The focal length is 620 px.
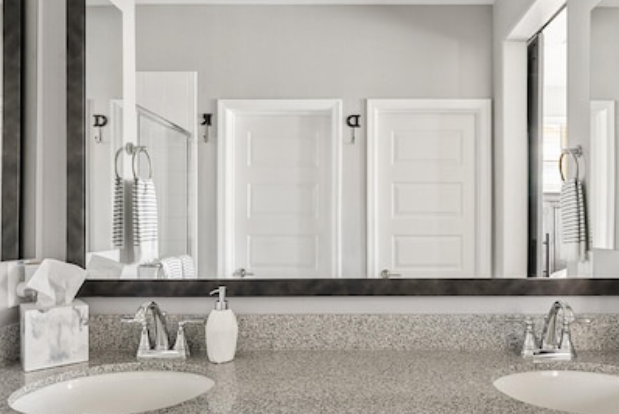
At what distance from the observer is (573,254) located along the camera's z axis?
1709 mm

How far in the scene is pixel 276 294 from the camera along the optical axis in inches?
69.4

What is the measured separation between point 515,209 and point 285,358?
76cm

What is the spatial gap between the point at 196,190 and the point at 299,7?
60cm

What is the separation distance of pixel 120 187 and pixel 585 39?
4.58ft

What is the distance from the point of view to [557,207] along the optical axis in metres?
1.72

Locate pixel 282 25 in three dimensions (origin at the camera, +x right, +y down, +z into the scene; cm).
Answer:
(-7, -51, 180)

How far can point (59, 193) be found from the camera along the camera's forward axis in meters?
1.85

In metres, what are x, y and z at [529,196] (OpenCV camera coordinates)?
(0.63, -0.03, 1.73)

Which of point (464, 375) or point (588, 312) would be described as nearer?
point (464, 375)

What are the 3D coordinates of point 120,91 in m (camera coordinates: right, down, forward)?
(-0.54, -0.33, 1.84)

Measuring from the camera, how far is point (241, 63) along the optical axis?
5.90 feet

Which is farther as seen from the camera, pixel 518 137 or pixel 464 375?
pixel 518 137

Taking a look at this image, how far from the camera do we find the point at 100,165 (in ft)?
6.03

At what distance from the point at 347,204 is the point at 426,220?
228 mm

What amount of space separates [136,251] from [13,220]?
1.06 feet

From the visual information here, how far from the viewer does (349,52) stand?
1776 millimetres

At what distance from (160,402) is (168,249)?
0.45 metres

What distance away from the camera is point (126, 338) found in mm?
1773

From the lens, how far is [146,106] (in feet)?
6.01
